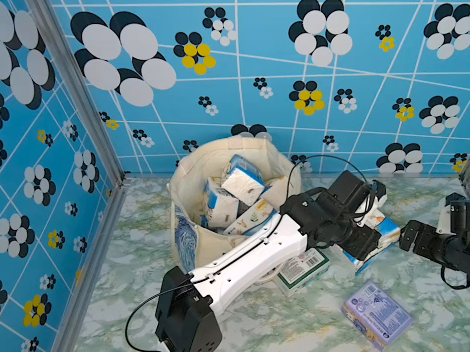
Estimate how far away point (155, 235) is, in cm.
108.1
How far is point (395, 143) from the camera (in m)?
1.17
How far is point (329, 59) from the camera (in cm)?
96.6
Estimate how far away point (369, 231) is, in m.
0.69
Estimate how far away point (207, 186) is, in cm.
96.5
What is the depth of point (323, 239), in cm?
59.3
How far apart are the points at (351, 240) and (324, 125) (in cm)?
53.4
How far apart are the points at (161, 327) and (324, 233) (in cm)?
28.6
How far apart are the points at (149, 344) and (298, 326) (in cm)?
36.3
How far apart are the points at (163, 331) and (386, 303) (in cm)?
55.5
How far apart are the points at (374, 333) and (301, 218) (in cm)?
43.2
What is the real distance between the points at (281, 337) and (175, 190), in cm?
43.4
